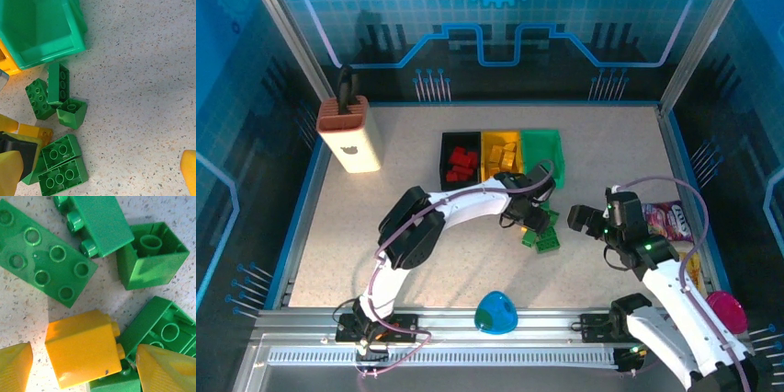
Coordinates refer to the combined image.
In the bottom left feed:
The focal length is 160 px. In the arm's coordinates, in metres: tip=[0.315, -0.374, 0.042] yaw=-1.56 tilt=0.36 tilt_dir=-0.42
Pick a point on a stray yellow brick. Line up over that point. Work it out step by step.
Stray yellow brick: at (81, 350)
Spot straight below the gripper: (83, 352)
Gap right in the image: about -0.002 m
Gap up in the image: about 0.004 m
Image right, in the arm's axes = (cos(yaw), sin(yaw)) = (cos(-1.56), sin(-1.56)) = (0.011, -1.000)
Image up, in the arm's axes = (-sin(yaw), cos(yaw)) = (1.000, 0.011)
Move = gap right * image right + gap up * image up = -0.002 * (0.011, -1.000) + 0.004 * (1.000, 0.011) = (0.004, 0.002) m
Target = tip + move = (0.315, -0.374) + (0.004, 0.002) = (0.319, -0.372) m
Length of the move = sqrt(0.004^2 + 0.002^2) = 0.004 m
Lined up before moving (within 0.02 m)? 0.004 < 0.02, so yes
